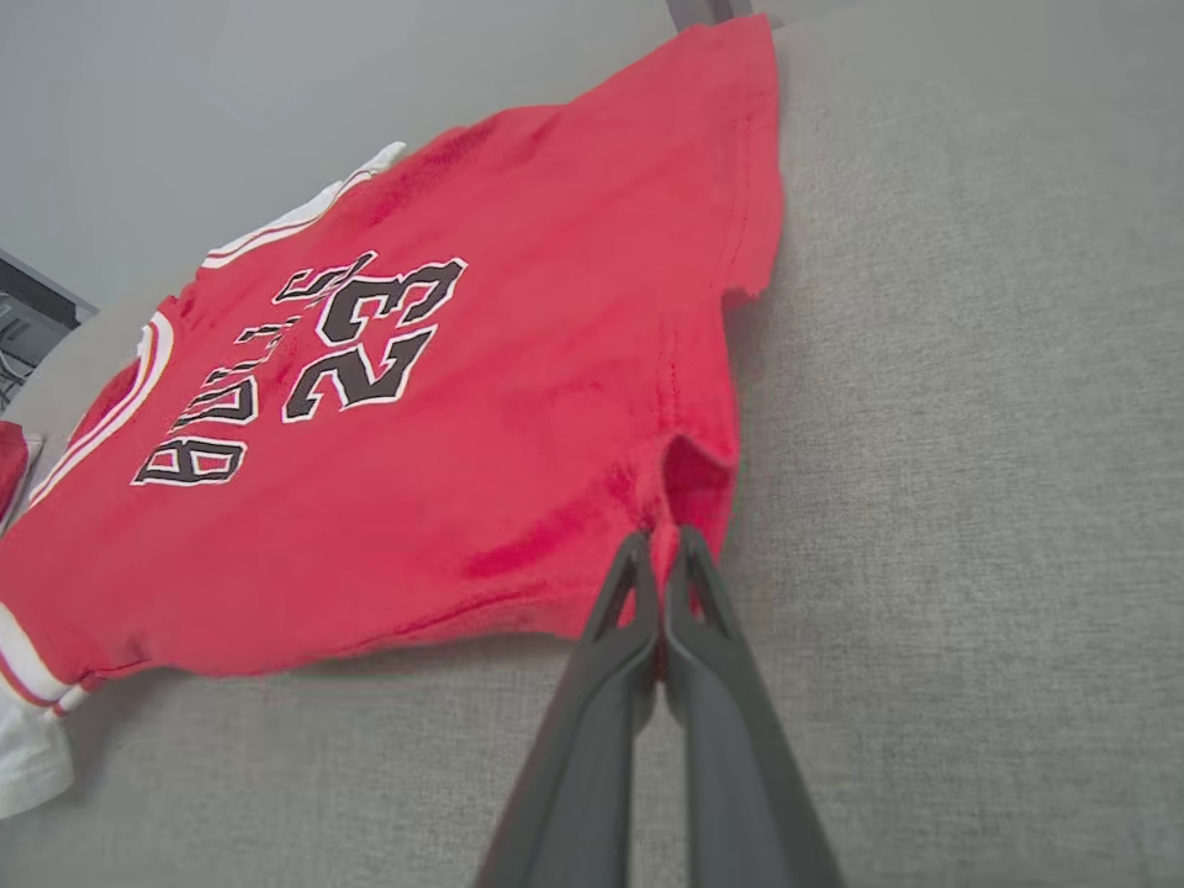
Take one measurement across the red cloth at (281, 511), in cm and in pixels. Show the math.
True size ≈ 31.7 cm
Edges: (6, 666), (778, 233)
Size in pixels = √((778 − 6)² + (666 − 233)²) = 885 px
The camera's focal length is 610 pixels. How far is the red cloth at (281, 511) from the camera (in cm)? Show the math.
Distance = focal length × true size / size in pixels = 610 × 31.7 / 885 = 21.8 cm
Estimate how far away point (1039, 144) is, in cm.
18.9
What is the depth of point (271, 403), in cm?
25.4
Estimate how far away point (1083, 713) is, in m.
0.116
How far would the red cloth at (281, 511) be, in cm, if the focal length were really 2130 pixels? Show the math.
Distance = focal length × true size / size in pixels = 2130 × 31.7 / 885 = 76.3 cm
